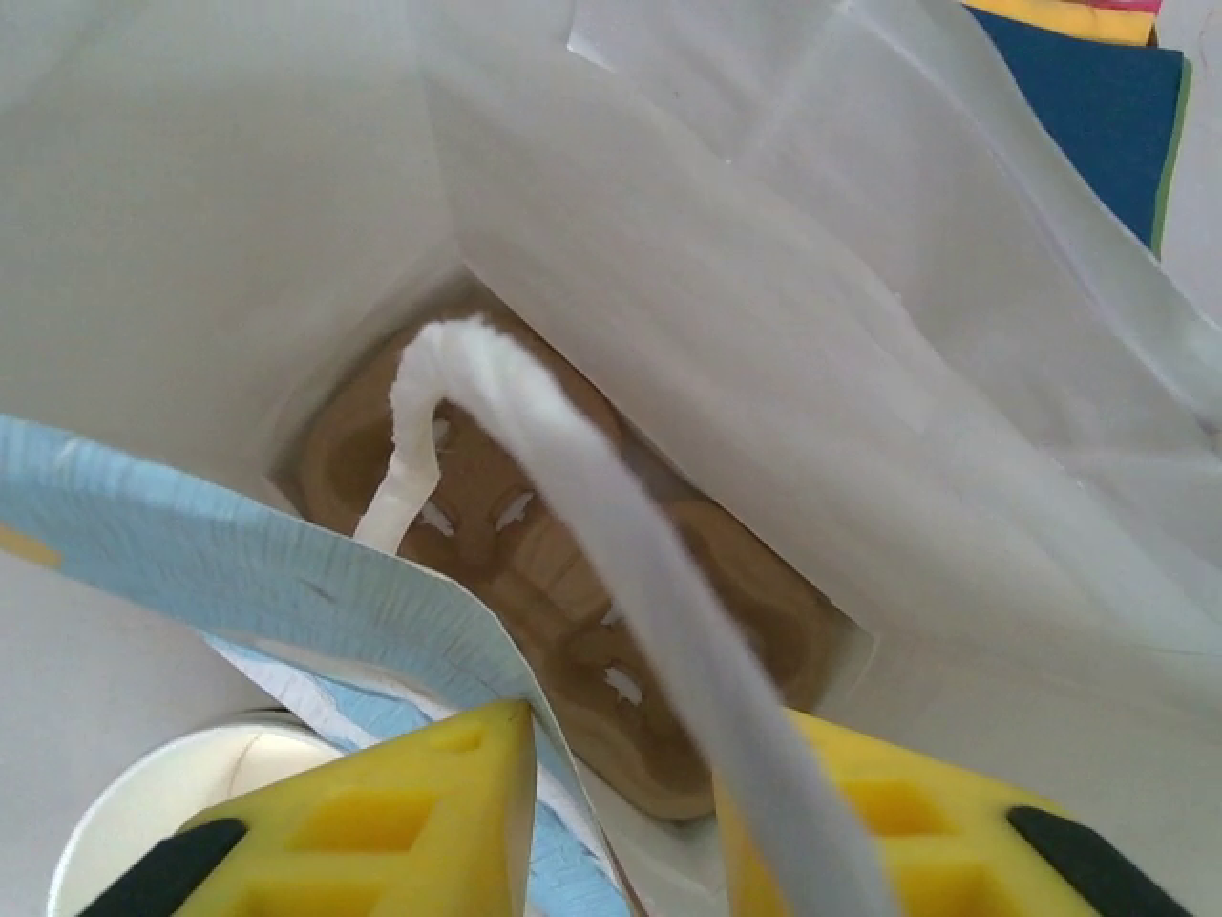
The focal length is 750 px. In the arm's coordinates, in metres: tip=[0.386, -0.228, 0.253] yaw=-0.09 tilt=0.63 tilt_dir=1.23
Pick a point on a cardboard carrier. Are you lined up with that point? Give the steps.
Cardboard carrier: at (571, 593)
Where the gripper would land if lowered straight down: (530, 631)
Gap right in the picture ≈ 0.016 m
Gap up in the picture ≈ 0.014 m
Picture right, in the arm's axes = (cos(yaw), sin(yaw)) = (cos(-0.09), sin(-0.09)) = (0.996, -0.090)
Picture up, in the arm's axes = (-sin(yaw), cos(yaw)) = (0.090, 0.996)
Move = gap right × picture right + gap up × picture up = 0.016 × (0.996, -0.090) + 0.014 × (0.090, 0.996) = (0.017, 0.013) m
Goal = tip + move = (0.386, -0.228) + (0.017, 0.013) = (0.403, -0.215) m
Length of the move = √(0.017² + 0.013²) = 0.021 m
Lined up (within 0.02 m)? 0.021 ≥ 0.02, so no
